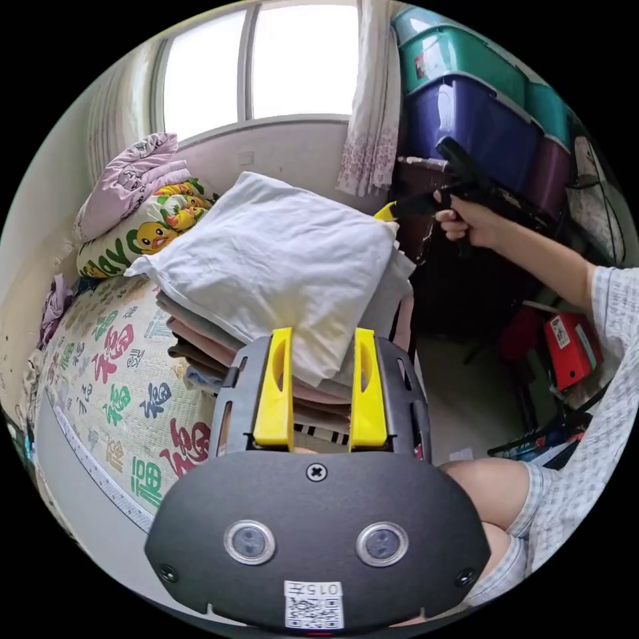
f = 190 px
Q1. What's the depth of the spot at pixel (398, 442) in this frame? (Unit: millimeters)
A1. Approx. 58 millimeters.

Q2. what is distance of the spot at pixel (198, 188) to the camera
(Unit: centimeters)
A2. Approx. 73.6 centimeters.

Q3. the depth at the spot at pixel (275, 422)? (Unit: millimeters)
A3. Approx. 65 millimeters.

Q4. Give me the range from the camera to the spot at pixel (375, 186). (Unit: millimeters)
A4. Approx. 804 millimeters.

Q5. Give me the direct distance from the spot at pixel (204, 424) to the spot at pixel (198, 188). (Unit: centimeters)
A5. Approx. 116.0 centimeters.

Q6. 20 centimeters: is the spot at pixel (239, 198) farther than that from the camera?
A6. Yes.

